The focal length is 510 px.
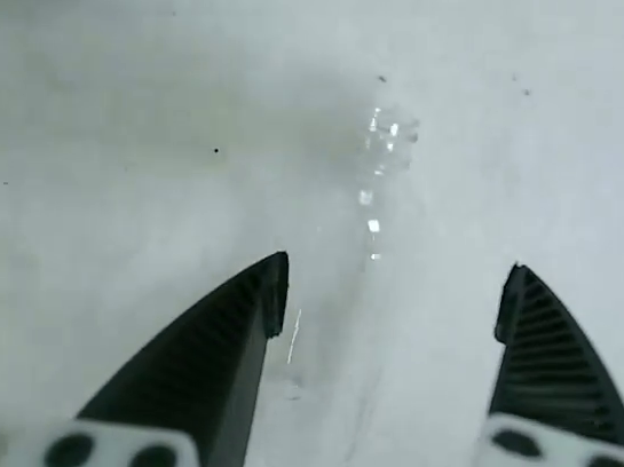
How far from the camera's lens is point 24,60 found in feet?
0.493

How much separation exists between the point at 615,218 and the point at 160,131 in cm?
14.5

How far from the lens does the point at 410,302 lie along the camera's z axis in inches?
6.93

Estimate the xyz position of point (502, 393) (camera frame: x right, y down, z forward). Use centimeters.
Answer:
(3.2, 2.7, 8.7)

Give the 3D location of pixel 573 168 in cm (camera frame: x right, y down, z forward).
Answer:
(8.1, -2.0, 15.8)

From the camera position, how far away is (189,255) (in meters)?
0.170

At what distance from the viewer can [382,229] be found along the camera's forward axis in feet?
0.548

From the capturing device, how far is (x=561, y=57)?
147 mm

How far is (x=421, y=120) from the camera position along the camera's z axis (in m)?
0.154

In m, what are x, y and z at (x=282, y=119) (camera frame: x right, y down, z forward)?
(-0.009, -0.034, 0.154)

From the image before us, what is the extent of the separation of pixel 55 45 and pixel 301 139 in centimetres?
7.4

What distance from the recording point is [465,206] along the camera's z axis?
16.4 centimetres

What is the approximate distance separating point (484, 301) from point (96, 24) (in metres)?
0.148

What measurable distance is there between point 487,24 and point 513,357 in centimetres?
9.6

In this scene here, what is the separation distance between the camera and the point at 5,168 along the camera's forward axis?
0.161m

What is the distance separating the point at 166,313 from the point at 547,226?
0.423 ft

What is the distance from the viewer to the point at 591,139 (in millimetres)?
155

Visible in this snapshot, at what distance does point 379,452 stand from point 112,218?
0.418 feet
